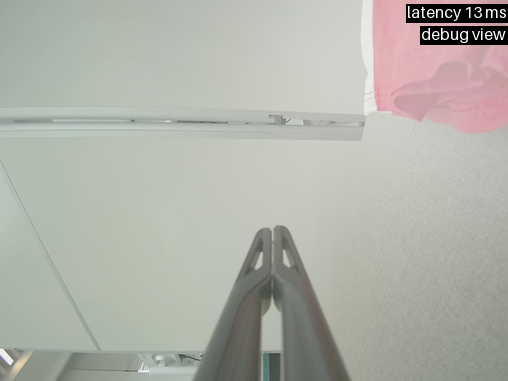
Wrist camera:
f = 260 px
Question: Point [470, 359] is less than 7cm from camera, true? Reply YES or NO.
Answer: NO.

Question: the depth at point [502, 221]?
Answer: About 13.5cm.

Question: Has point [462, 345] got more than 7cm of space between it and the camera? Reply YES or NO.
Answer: YES.

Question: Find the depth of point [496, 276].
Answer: About 13.8cm.

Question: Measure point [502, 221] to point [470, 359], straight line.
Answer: About 9.3cm.

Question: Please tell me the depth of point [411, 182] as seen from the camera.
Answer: About 23.4cm.

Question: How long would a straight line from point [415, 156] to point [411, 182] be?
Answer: About 2.5cm.

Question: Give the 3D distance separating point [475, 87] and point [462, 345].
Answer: About 16.4cm.

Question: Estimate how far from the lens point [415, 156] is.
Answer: About 23.1cm.

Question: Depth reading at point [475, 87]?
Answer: About 11.3cm.

